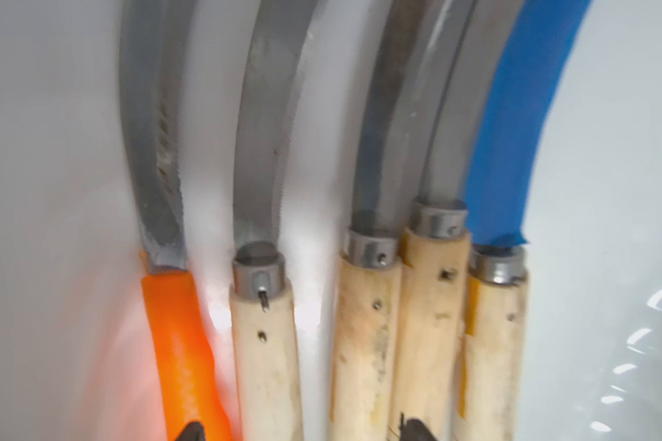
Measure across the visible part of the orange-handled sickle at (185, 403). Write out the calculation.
True span: about 1.9 cm
Edges: (164, 409), (218, 395)
Span in pixels = sqrt((218 - 164)^2 + (409 - 395)^2) = 56 px
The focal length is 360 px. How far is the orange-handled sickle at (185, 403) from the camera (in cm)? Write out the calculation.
Depth = focal length * true span / span in pixels = 360 * 1.9 / 56 = 12.2 cm
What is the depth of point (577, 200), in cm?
13.8
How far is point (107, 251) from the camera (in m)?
0.116
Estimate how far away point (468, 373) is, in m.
0.138
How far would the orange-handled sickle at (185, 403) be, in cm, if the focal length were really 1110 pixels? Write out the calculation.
Depth = focal length * true span / span in pixels = 1110 * 1.9 / 56 = 37.7 cm
